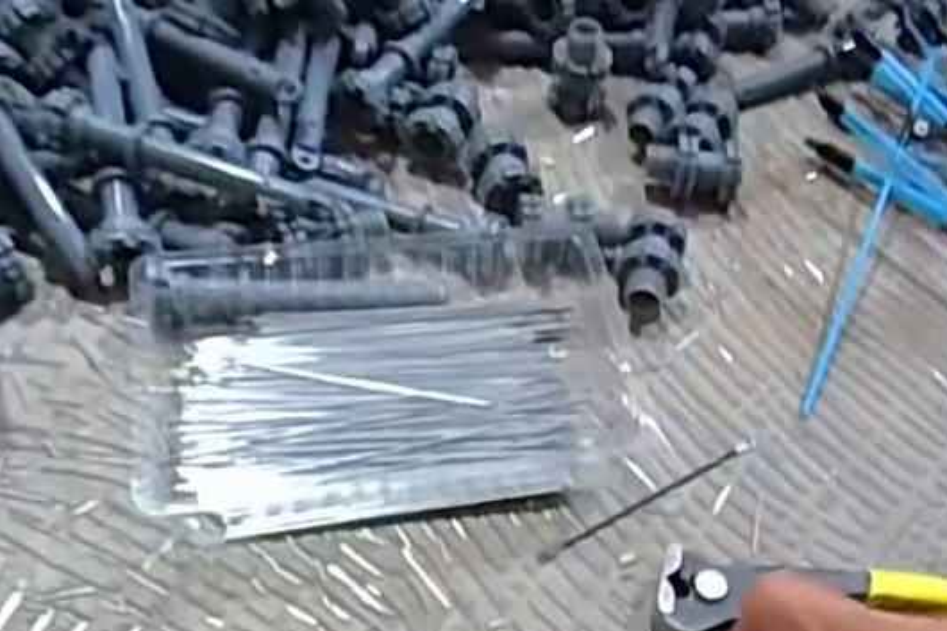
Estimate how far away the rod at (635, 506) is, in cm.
36.6
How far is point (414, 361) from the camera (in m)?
0.359
